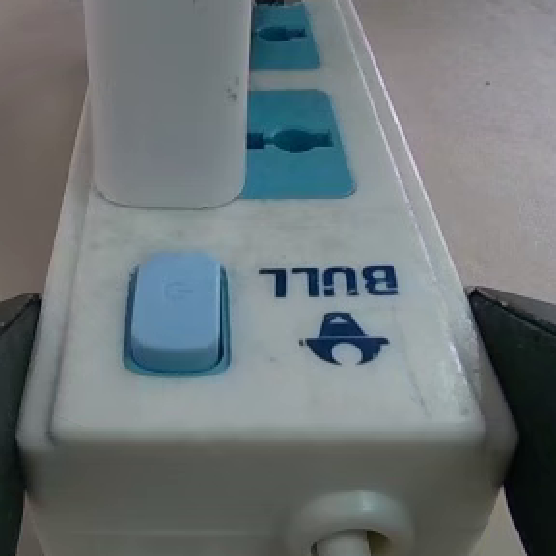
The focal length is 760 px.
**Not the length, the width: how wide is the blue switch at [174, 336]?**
For the blue switch at [174, 336], the width is 12 millimeters.

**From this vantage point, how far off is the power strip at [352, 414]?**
The range from the camera to the power strip at [352, 414] is 85 millimeters.

